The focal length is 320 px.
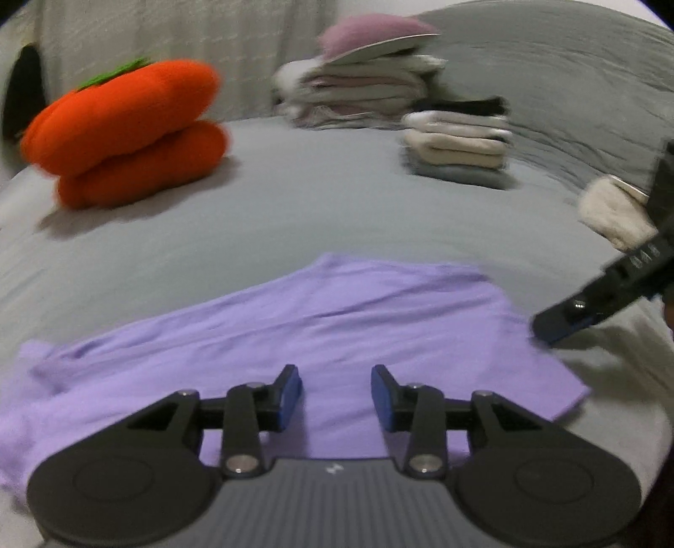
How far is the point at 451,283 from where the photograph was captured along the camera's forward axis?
0.251 m

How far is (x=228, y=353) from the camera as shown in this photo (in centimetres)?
18.2

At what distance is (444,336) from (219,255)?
0.689ft

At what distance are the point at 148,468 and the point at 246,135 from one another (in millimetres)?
1016

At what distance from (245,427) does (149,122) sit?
44.3 centimetres

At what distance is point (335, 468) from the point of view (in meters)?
0.056

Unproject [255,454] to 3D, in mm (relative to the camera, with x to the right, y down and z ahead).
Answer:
(-17, 34, 61)

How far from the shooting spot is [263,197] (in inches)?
16.22

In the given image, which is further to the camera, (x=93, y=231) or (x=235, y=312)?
(x=93, y=231)

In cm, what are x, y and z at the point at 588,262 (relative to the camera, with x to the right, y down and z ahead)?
(34.1, -4.6, 31.8)

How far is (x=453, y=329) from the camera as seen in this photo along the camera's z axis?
0.687 ft

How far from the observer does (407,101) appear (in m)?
1.003

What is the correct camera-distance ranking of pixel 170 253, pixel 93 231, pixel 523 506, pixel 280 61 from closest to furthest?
pixel 523 506, pixel 170 253, pixel 93 231, pixel 280 61

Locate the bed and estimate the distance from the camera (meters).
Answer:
(337,202), 0.398 meters

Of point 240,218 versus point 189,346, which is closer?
point 189,346

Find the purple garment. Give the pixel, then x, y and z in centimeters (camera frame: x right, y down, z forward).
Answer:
(295, 337), at (-2.5, 2.6, 19.7)

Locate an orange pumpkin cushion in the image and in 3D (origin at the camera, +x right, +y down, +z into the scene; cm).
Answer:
[126, 131], at (-28.2, -22.4, 31.4)

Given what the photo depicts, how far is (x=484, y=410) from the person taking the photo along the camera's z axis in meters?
0.080

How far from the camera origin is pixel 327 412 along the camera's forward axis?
155 millimetres

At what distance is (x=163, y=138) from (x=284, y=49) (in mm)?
2169
